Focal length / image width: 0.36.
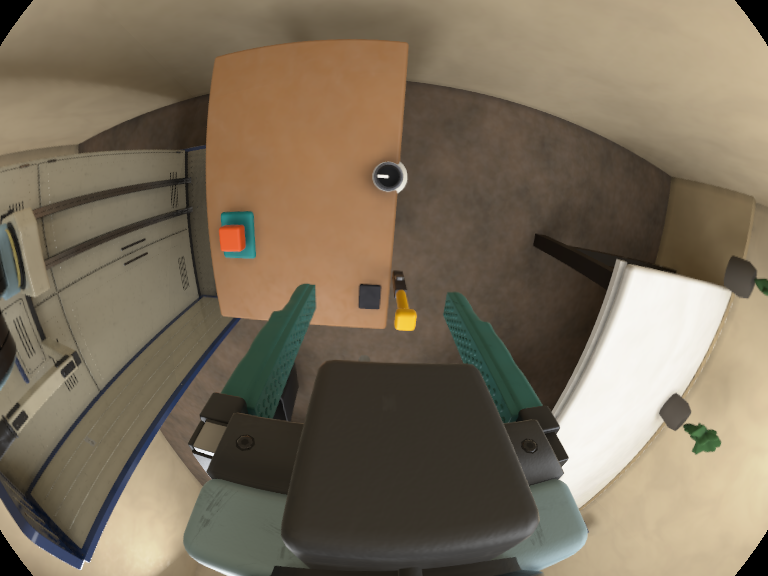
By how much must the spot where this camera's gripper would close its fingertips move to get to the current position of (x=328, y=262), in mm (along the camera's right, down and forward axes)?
(-108, -58, 362)

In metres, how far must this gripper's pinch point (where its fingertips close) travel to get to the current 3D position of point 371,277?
0.379

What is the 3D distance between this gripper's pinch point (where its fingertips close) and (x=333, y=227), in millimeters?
369

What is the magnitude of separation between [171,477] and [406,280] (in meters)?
3.564

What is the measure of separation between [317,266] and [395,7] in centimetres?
69.1

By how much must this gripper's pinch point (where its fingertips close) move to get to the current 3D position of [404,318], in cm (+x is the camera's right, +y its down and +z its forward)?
(2.8, 3.2, 18.2)

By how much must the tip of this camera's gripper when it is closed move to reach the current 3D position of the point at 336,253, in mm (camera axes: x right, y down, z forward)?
(-91, -75, 356)

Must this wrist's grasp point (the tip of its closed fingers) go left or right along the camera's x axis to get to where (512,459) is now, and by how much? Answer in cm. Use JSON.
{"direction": "right", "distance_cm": 2.0}

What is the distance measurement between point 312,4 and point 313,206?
567mm

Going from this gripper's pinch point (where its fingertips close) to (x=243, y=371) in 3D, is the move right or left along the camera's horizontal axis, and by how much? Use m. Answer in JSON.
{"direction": "left", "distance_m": 0.048}

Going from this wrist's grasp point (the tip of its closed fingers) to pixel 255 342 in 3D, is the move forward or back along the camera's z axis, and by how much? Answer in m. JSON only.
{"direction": "back", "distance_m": 0.067}

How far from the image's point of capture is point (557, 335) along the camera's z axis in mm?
1566

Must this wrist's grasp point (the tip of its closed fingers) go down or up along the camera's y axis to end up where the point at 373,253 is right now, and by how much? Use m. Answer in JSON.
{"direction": "up", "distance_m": 0.074}

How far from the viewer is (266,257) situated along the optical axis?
0.523m

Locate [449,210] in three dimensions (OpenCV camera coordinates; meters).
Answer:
(0.314, -0.371, 1.251)

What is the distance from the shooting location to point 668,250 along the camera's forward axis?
122.1 centimetres

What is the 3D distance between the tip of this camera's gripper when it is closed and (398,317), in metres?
0.185

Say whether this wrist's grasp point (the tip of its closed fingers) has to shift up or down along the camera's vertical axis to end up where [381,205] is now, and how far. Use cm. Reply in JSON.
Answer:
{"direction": "up", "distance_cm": 16.0}

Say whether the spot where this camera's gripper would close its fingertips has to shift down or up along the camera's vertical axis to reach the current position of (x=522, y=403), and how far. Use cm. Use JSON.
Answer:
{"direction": "down", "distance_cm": 3.2}

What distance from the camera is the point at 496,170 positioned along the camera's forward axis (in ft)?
3.838
